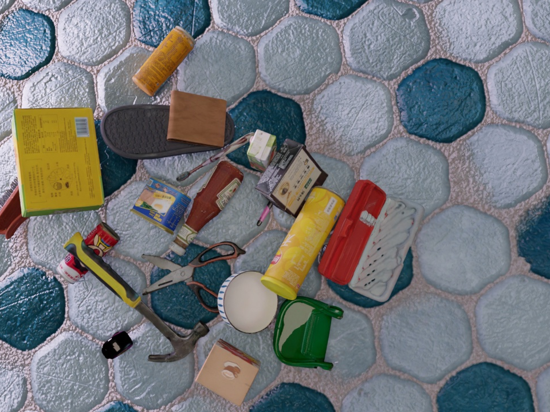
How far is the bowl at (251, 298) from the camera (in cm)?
99.7
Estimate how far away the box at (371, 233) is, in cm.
99.1
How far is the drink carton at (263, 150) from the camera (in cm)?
100.9
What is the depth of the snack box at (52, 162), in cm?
106.0
